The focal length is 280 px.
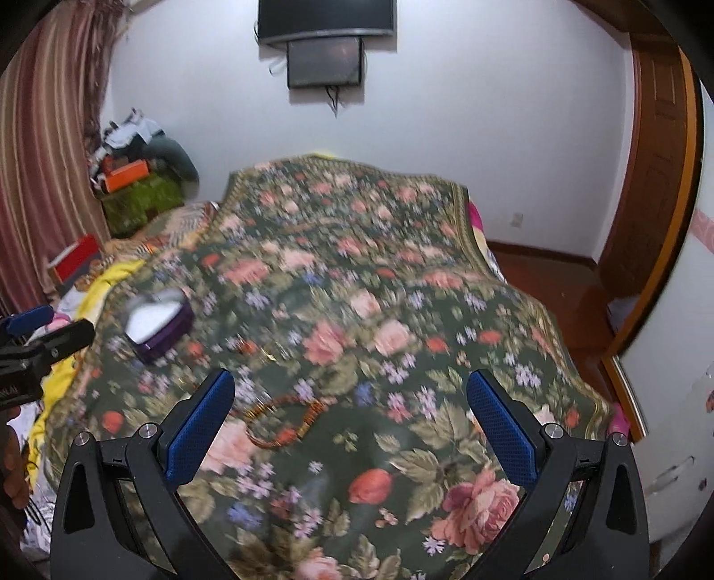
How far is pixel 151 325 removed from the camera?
0.259 metres

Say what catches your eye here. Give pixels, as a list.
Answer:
- beaded bracelet [285, 419]

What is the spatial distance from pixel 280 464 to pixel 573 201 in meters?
2.090

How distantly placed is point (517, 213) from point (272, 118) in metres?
1.595

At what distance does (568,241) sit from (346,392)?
2115 millimetres

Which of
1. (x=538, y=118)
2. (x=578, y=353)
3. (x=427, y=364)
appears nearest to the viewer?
(x=427, y=364)

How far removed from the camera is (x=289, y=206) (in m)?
0.714

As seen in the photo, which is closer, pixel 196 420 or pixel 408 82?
pixel 196 420

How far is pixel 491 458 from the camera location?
0.143m

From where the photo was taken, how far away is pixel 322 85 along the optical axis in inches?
44.09

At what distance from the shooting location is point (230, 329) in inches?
11.76

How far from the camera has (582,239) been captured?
1.467 meters

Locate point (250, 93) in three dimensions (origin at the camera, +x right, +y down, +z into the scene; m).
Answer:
(-0.555, -1.155, 1.190)

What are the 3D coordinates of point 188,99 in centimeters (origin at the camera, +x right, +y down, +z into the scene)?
(-100.4, -123.2, 118.3)

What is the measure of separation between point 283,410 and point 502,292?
11.66 inches

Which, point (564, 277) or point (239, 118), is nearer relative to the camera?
point (239, 118)

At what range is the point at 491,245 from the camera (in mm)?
1628

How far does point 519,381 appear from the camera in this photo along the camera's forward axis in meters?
0.186
